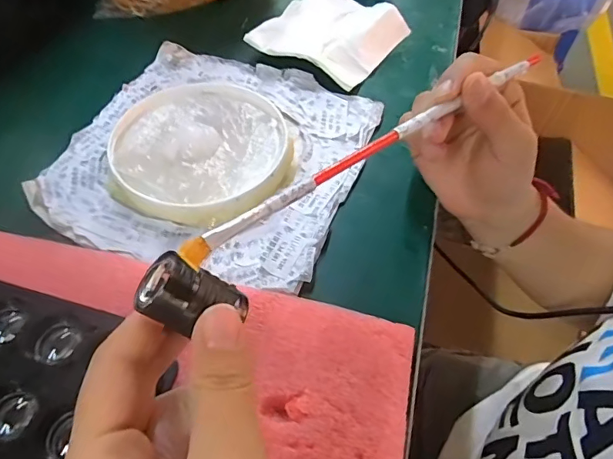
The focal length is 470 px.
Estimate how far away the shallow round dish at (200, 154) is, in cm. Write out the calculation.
Opposite edges: (107, 154), (294, 154)
Real span parallel to the image plane ~ 12.9 cm
Span in pixels = 294 - 107 = 187 px
Distance from the camera = focal length * real span / span in pixels = 470 * 12.9 / 187 = 32.4 cm
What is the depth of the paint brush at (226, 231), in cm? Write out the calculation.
Opposite edges: (186, 262), (531, 57)
Real span parallel to the image plane ~ 18.8 cm
Span in pixels = sqrt((531 - 186)**2 + (262 - 57)**2) = 401 px
Distance from the camera = focal length * real span / span in pixels = 470 * 18.8 / 401 = 22.0 cm
